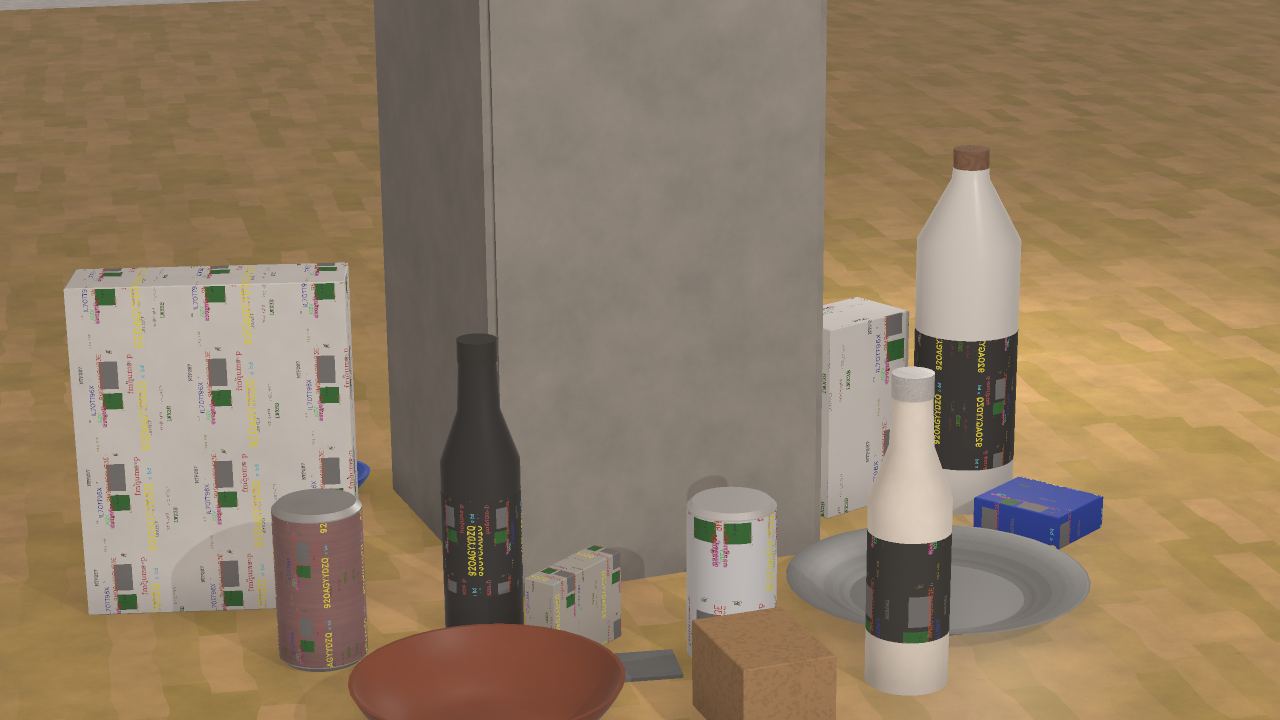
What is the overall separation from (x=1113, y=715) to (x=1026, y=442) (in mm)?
608

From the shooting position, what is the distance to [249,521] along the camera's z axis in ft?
6.160

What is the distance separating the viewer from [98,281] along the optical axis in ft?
6.026

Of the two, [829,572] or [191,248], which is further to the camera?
[191,248]

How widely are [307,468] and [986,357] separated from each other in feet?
1.918

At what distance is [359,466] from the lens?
217.3cm

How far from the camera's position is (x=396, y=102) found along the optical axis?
2017 millimetres

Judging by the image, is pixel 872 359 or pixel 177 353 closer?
pixel 177 353

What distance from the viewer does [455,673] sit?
68.28 inches

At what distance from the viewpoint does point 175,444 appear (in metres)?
1.856

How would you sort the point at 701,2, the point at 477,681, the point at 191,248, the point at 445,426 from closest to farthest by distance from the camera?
the point at 477,681
the point at 701,2
the point at 445,426
the point at 191,248

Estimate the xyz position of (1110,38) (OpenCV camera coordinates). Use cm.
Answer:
(89.2, -60.9, 461.2)

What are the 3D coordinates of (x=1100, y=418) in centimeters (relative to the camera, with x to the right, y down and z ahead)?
(44.5, 5.6, 234.9)

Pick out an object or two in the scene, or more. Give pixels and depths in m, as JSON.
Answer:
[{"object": "plate", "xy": [982, 579], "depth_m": 1.936}, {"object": "bottle", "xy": [970, 328], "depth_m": 2.045}]

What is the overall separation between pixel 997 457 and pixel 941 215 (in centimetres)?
21.5

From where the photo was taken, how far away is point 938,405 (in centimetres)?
207.3

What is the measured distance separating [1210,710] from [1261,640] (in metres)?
0.140

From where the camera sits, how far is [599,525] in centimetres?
192.8
